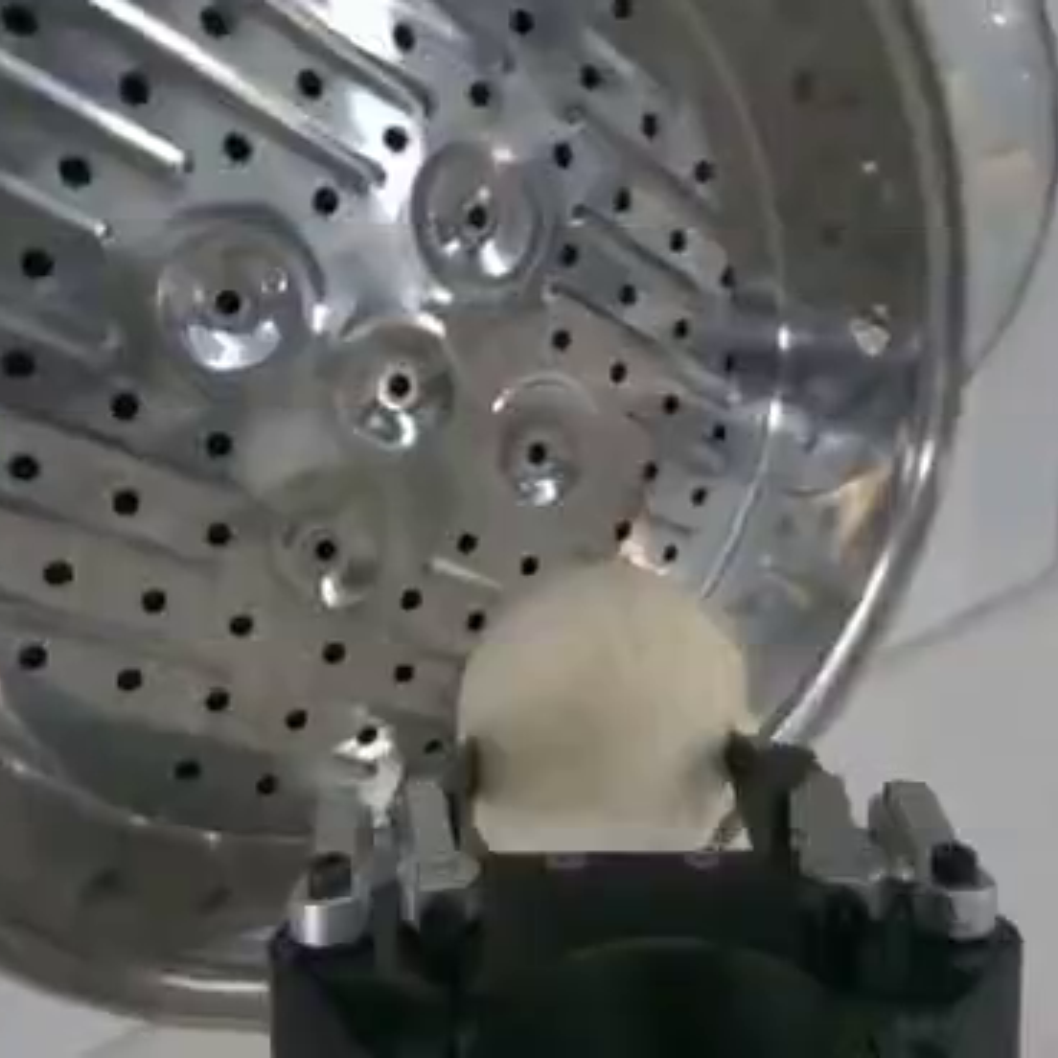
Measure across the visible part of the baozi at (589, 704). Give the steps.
Real span ≈ 6.5 cm
Edges: (458, 707), (748, 702)
Span in pixels = √((748 - 458)² + (707 - 702)²) = 290 px
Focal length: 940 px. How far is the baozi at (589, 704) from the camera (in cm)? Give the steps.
Distance = focal length · real span / span in pixels = 940 · 6.5 / 290 = 21.1 cm
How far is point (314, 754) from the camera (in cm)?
27.9
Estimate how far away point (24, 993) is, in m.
0.402
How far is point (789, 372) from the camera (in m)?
0.327
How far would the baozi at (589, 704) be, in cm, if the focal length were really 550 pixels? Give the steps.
Distance = focal length · real span / span in pixels = 550 · 6.5 / 290 = 12.3 cm
